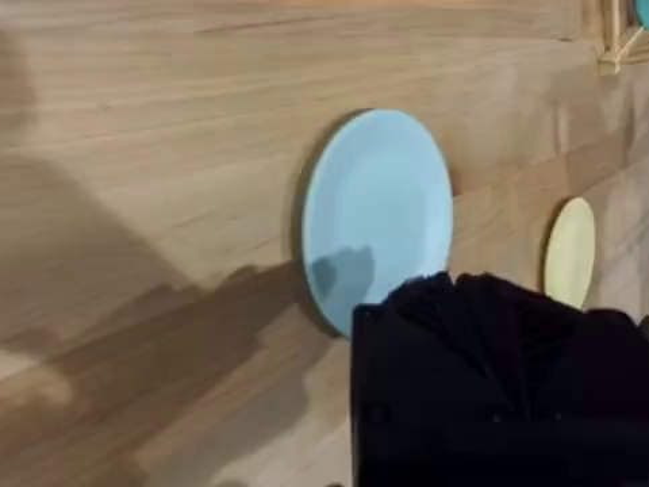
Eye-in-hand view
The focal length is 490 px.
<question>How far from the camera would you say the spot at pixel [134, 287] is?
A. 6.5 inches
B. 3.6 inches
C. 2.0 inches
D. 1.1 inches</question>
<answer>A. 6.5 inches</answer>
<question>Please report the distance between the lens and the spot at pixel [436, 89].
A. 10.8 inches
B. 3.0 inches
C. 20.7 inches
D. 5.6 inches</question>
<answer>A. 10.8 inches</answer>
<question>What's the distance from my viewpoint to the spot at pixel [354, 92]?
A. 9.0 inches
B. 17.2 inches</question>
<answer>A. 9.0 inches</answer>
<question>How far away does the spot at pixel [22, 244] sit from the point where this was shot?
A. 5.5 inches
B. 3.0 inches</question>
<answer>A. 5.5 inches</answer>
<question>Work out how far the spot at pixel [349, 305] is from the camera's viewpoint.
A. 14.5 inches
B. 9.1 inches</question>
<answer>B. 9.1 inches</answer>
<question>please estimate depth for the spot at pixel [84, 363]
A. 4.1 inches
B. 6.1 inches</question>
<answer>B. 6.1 inches</answer>
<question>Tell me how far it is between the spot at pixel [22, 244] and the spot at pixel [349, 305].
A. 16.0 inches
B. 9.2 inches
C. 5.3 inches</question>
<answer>C. 5.3 inches</answer>
